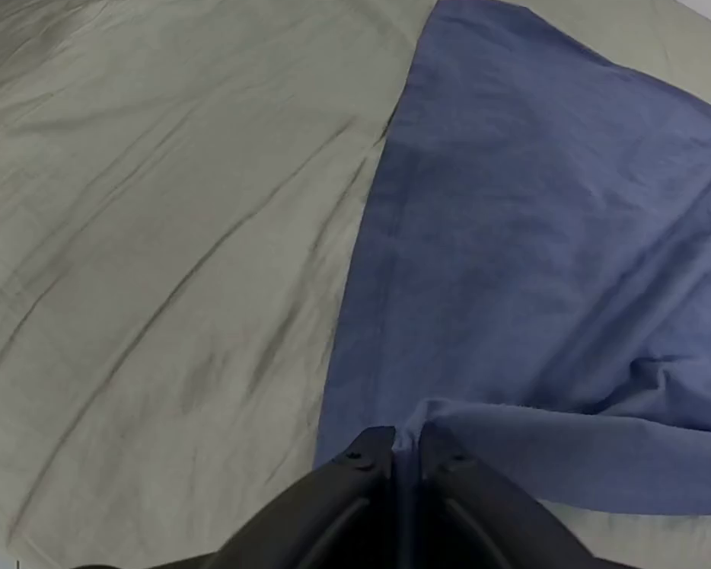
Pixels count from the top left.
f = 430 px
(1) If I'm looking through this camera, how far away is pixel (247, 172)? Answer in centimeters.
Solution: about 22.2 centimeters
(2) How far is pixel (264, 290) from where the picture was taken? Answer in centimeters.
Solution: about 18.8 centimeters
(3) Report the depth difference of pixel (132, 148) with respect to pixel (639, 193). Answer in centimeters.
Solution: about -3.8 centimeters
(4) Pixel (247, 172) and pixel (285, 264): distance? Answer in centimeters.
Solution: about 6.2 centimeters
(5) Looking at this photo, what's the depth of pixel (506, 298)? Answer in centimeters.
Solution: about 19.7 centimeters
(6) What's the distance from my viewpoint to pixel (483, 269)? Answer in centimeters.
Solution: about 20.5 centimeters
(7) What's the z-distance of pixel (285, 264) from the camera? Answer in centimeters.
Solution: about 19.6 centimeters
